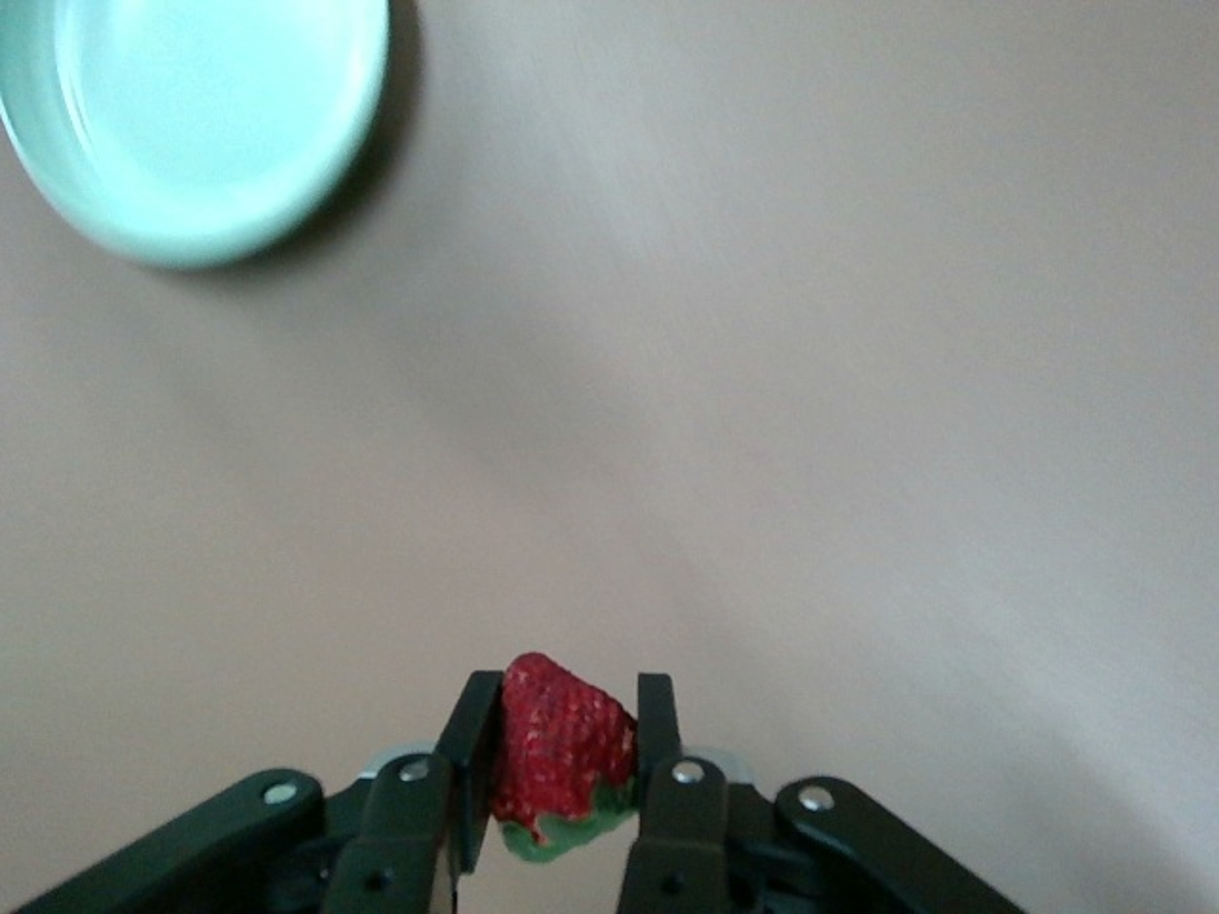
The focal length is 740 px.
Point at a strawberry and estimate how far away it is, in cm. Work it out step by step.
Pixel: (555, 756)
Edge pixels: (563, 851), (570, 672)
Size in pixels = √((570 - 563)² + (851 - 672)²) = 179 px
Actual size ≈ 3.1 cm
Distance = focal length · actual size / size in pixels = 740 · 3.1 / 179 = 12.8 cm
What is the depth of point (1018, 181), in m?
0.288
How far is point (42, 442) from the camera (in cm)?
37.4
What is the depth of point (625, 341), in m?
0.319
